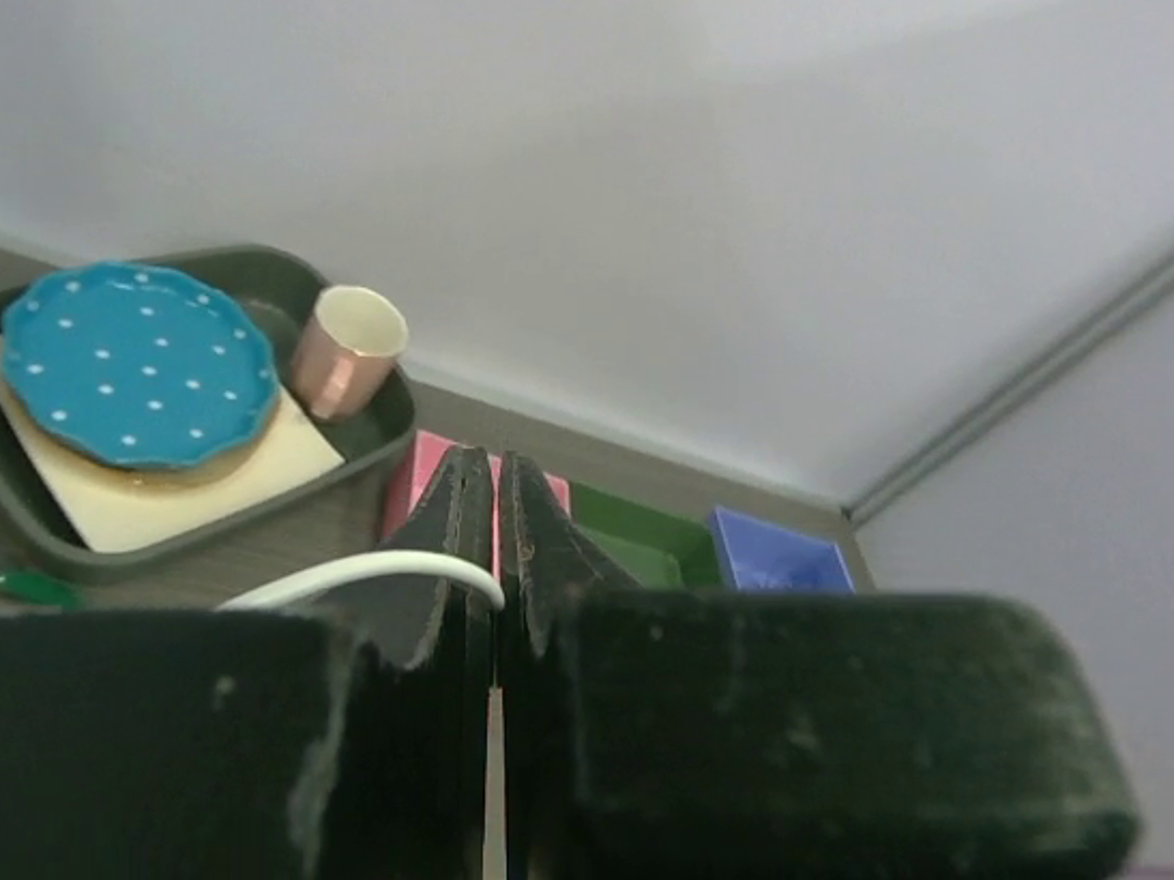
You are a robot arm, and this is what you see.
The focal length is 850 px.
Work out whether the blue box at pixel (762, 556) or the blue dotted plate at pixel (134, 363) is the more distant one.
The blue box is the farther one.
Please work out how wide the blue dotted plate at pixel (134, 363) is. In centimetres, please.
Close to 19.2 centimetres.
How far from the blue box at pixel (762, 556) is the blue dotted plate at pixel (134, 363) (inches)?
It comes to 26.0 inches.
